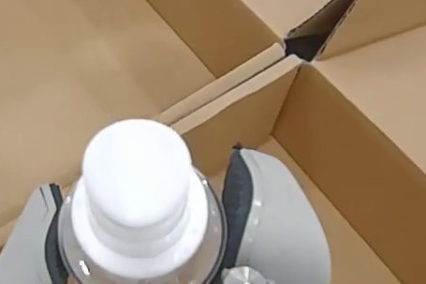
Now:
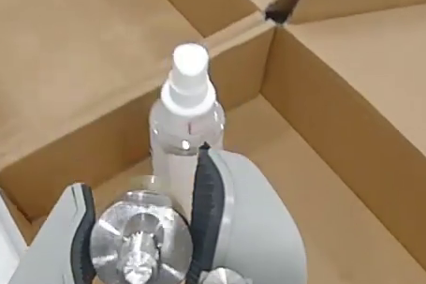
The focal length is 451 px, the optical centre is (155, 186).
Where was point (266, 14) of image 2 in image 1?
[286, 45]
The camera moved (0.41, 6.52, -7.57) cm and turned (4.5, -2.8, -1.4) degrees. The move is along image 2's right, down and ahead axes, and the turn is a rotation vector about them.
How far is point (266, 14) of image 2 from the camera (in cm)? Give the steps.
In image 1: (286, 45)
Lens distortion: small
Without the rotation = (286, 45) rotated by (-4.5, 2.8, 1.4) degrees = (310, 85)
Shift in y = 85 − 14 = 71 px
Pixels from centre = 85 − 186 = -101 px
Depth = (focal length × move down − pixels from centre × move ahead) / shift = (451 × 6.52 − (-101) × (-7.57)) / 71 = (2940.52 − 764.57) / 71 = 2175.95 / 71 = 30.6 cm
